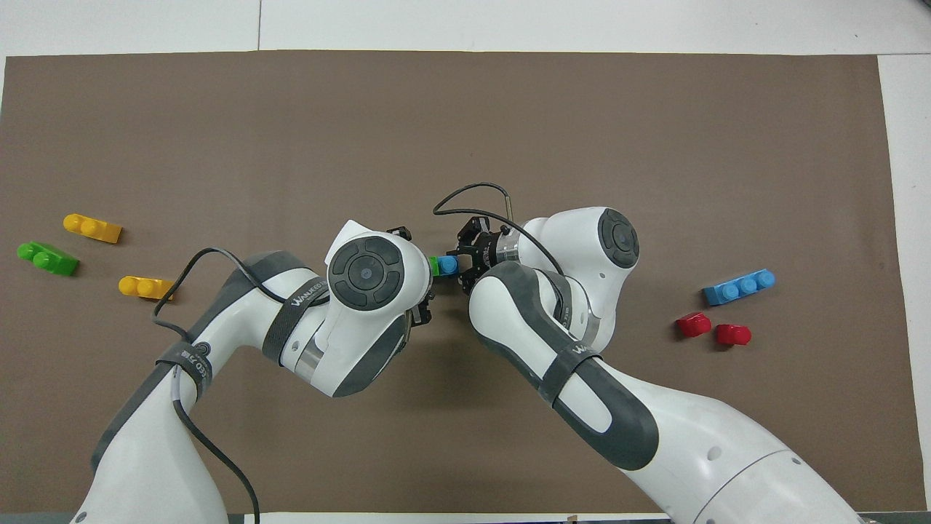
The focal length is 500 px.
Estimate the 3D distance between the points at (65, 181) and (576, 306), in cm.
91.6
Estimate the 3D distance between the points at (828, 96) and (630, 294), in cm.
50.7
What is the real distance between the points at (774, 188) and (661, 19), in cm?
36.8
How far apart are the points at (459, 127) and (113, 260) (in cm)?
64.0
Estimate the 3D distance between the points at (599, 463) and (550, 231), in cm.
44.9
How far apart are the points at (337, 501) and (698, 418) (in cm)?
63.2
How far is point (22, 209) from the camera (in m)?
0.877
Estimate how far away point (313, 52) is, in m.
0.896
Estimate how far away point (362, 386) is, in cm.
50.1
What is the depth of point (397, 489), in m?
0.815
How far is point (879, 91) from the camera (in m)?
0.887
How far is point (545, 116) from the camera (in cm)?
88.7
